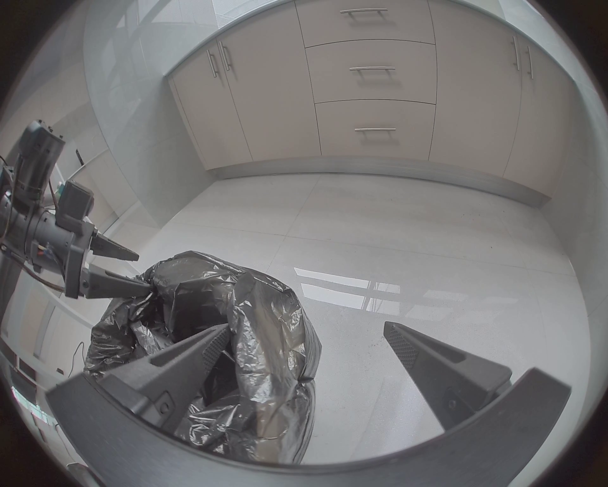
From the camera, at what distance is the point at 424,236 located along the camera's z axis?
41.1 cm

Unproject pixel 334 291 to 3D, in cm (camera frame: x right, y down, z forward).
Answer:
(6.9, 10.8, 35.5)

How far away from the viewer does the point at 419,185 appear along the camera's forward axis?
1.944 ft

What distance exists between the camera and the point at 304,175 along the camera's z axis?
0.815 metres

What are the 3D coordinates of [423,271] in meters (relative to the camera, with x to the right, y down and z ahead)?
(0.290, 0.068, 0.341)

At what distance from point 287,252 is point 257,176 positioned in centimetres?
67.8

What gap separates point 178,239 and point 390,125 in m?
0.988

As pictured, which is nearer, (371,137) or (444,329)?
(444,329)

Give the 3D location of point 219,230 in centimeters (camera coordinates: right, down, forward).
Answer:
(-33.1, -4.9, 60.2)

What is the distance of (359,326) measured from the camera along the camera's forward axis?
11.49 inches

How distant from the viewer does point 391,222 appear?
1.551 feet

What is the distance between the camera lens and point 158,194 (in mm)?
679

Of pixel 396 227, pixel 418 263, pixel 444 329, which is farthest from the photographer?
pixel 396 227

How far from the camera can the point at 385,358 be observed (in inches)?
9.40

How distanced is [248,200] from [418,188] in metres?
0.744

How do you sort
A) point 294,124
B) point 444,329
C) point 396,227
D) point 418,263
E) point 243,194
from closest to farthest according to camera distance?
1. point 444,329
2. point 418,263
3. point 396,227
4. point 294,124
5. point 243,194

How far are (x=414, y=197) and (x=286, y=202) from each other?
503mm

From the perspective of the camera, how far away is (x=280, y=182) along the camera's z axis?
31.45 inches

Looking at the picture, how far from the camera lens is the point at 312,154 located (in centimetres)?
68.4

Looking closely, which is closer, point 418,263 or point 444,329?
point 444,329

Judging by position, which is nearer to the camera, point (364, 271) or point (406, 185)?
point (364, 271)

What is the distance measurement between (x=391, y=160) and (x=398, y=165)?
0.142 ft

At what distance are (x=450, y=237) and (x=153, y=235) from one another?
1.321 m
